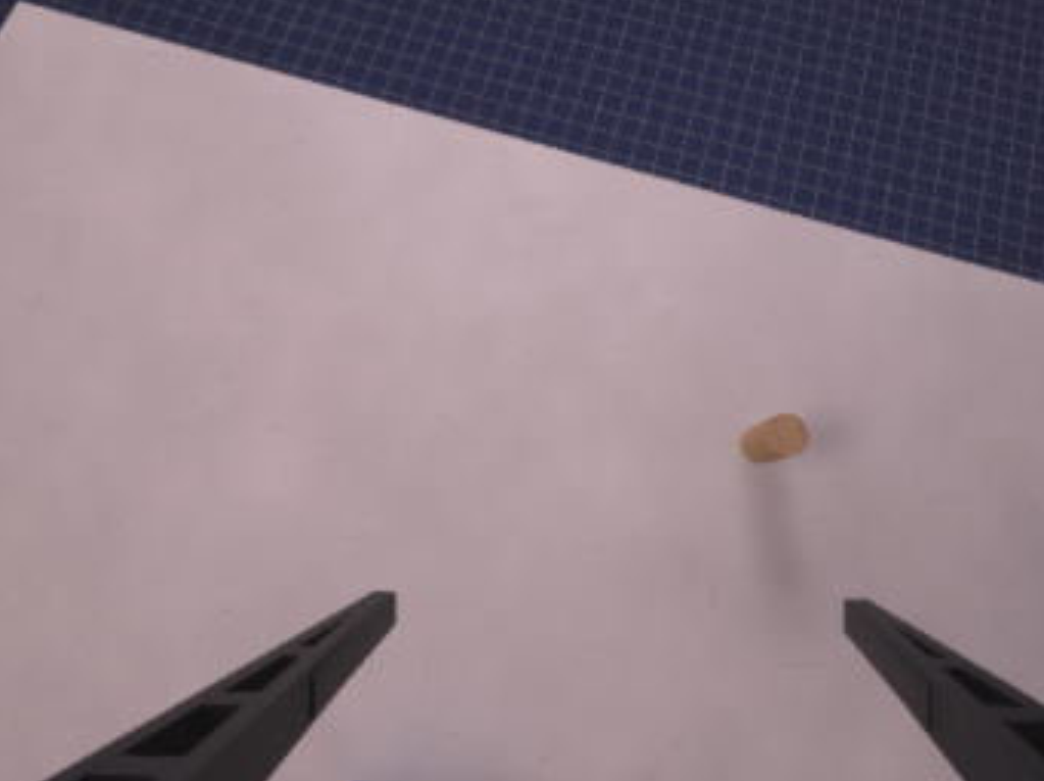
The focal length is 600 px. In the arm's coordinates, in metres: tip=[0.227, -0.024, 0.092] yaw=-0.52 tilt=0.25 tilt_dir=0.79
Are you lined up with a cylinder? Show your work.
Cylinder: at (776, 439)
Going straight down, the gripper lands at: (597, 559)
Gap right in the picture: about 0.069 m
Gap up in the picture: about 0.050 m
Picture right, in the arm's axes = (cos(yaw), sin(yaw)) = (cos(-0.52), sin(-0.52)) = (0.868, -0.497)
Picture up, in the arm's axes = (-sin(yaw), cos(yaw)) = (0.497, 0.868)
Move = gap right * picture right + gap up * picture up = 0.069 * (0.868, -0.497) + 0.050 * (0.497, 0.868) = (0.085, 0.009) m
Goal = tip + move = (0.227, -0.024) + (0.085, 0.009) = (0.312, -0.015) m
Length of the move = sqrt(0.085^2 + 0.009^2) = 0.085 m
Lined up (within 0.02 m)? 0.085 >= 0.02, so no
